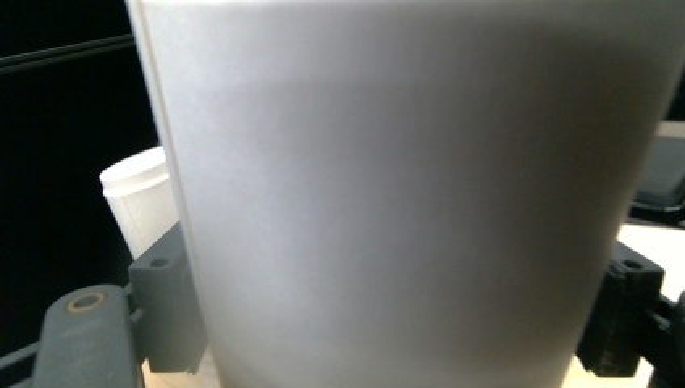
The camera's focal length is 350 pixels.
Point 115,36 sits 112.0 cm from the camera.
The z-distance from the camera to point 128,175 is 22.3 cm.
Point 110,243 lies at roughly 110.3 cm from the camera.
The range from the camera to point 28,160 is 94.2 cm.
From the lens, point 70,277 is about 101.7 cm away.
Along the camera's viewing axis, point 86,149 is 105.0 cm out.
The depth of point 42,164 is 96.7 cm.
